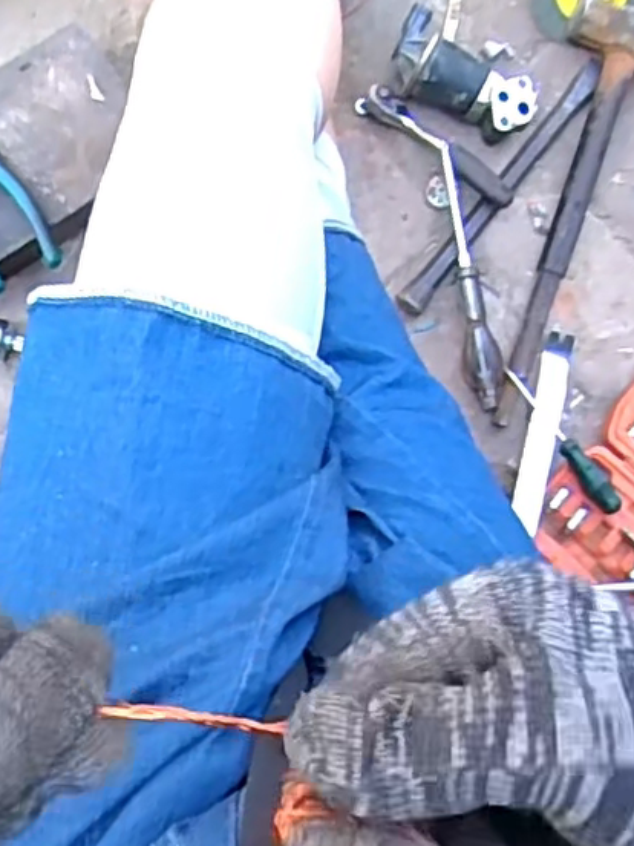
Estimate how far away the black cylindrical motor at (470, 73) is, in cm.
73.1
